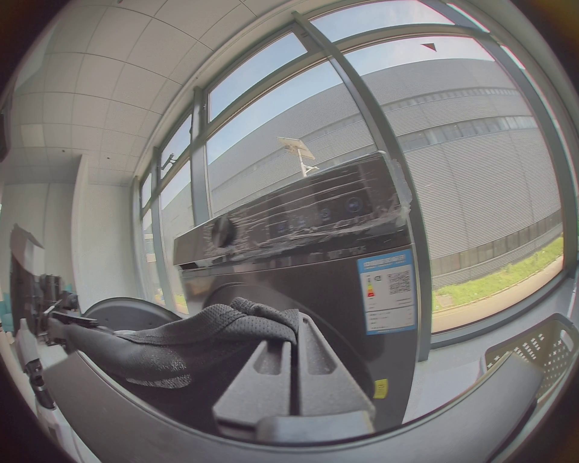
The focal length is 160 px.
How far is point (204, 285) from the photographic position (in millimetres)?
346

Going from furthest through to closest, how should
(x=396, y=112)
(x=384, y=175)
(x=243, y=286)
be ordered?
(x=396, y=112) > (x=243, y=286) > (x=384, y=175)

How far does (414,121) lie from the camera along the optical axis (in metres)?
0.57

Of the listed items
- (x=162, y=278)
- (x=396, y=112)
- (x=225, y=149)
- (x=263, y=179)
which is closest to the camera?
(x=396, y=112)

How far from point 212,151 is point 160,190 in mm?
1508

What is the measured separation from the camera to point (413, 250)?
15.7 cm

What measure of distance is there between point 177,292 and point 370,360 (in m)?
2.47

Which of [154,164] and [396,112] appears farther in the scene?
[154,164]

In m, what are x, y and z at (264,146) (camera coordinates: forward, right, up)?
(1.074, -0.195, 0.630)

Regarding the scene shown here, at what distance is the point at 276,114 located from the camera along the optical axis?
102.8 centimetres

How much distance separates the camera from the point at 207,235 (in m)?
0.33

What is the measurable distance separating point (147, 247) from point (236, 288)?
3446 mm

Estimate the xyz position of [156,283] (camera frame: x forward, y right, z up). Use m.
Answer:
(2.175, -2.365, -0.926)

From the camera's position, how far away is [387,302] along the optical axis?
6.65 inches

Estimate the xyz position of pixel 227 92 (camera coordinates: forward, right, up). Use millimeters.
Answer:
(1296, -691, 1523)

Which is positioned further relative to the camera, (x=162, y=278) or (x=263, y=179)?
(x=162, y=278)

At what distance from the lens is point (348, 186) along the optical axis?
18.8 centimetres

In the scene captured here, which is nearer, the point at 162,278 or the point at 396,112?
the point at 396,112

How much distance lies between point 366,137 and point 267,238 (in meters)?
0.86

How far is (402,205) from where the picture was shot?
154 mm

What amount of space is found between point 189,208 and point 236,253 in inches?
67.80

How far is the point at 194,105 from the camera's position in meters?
1.38

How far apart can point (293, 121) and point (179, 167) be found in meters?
1.72
